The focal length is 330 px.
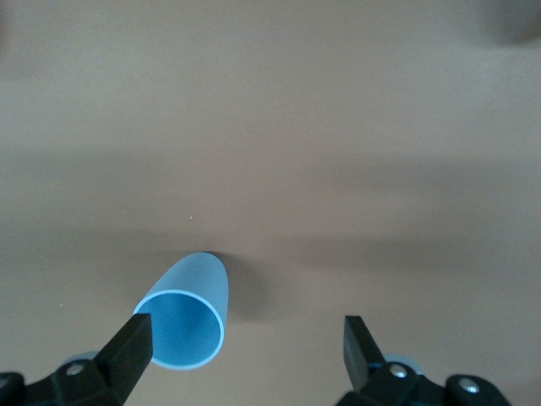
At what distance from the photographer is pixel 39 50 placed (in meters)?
0.317

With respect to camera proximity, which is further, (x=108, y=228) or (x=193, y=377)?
(x=193, y=377)

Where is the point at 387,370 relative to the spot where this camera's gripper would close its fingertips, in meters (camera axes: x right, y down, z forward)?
(0.048, -0.006, -0.060)

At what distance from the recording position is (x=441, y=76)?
0.309m

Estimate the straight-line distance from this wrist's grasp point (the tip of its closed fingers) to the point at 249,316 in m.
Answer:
0.241

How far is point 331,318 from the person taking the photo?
389 millimetres

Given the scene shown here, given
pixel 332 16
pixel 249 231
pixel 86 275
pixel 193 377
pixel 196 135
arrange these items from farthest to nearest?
pixel 193 377 > pixel 86 275 > pixel 249 231 > pixel 196 135 > pixel 332 16

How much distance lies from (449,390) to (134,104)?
338 millimetres

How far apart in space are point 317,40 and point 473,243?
270 millimetres

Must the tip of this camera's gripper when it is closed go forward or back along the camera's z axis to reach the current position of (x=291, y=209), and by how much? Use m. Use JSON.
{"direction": "forward", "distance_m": 0.189}

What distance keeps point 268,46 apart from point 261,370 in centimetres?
37.6

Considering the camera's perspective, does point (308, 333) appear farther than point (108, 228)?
Yes

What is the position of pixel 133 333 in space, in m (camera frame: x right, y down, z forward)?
(-0.055, 0.052, 0.130)

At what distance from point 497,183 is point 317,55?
8.91 inches

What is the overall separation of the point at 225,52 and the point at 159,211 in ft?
0.584

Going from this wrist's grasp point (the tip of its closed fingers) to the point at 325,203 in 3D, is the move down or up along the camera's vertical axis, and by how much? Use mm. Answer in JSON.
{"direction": "up", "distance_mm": 61}

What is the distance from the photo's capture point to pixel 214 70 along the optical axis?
0.316m

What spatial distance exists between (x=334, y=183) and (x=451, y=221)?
0.134m

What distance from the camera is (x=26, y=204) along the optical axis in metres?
0.363

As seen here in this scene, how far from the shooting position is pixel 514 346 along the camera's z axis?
390mm

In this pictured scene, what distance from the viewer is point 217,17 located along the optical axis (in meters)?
0.303

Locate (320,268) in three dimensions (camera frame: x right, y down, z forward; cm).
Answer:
(5.4, 7.3, 37.1)

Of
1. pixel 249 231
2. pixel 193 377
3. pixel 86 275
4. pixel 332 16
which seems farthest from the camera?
pixel 193 377

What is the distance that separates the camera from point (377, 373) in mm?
104

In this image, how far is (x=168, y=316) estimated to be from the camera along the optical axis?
0.329 meters

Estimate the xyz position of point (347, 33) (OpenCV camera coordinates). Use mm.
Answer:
(70, -159, 302)
